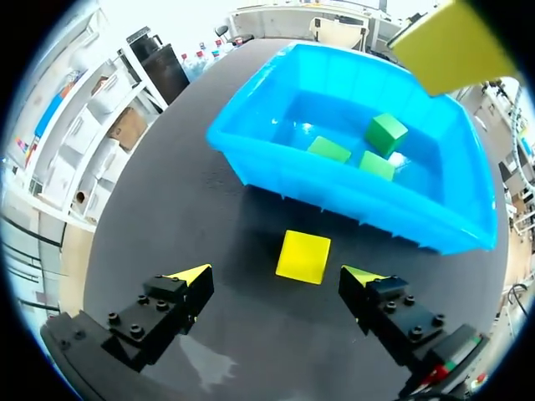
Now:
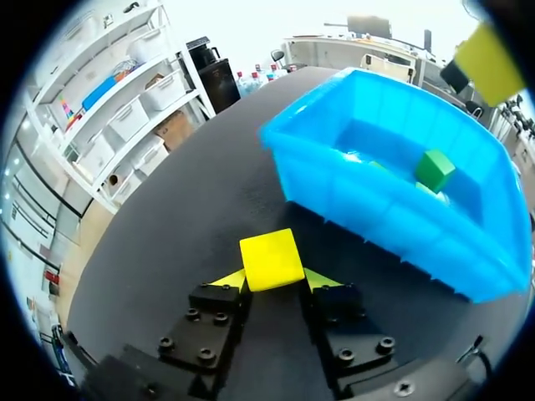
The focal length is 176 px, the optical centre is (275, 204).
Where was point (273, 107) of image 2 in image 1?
[220, 90]
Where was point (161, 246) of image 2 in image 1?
[146, 254]
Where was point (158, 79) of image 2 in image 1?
[103, 82]
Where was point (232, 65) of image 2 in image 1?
[176, 49]
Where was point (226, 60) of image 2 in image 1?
[168, 45]
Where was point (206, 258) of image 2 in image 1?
[188, 253]
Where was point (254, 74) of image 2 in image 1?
[199, 53]
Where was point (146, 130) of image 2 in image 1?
[100, 137]
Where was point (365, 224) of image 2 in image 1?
[319, 197]
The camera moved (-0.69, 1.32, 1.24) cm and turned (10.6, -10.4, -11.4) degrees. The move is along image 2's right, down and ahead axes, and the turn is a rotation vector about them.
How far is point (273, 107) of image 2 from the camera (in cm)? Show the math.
In image 1: (220, 90)
Lens distortion: too large to triangulate
Depth ~ 25.3 cm
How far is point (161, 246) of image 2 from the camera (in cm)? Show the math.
In image 1: (146, 254)
Lens distortion: too large to triangulate
Depth ~ 15.1 cm
